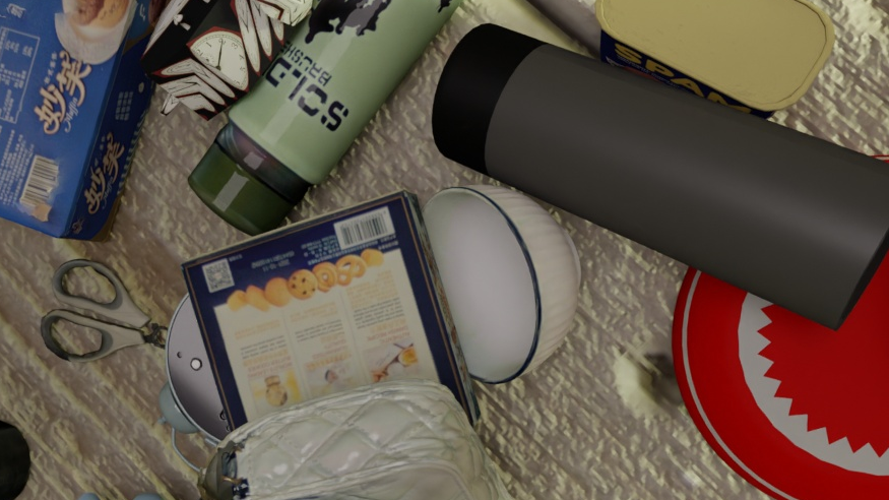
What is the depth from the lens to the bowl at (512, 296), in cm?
55.4
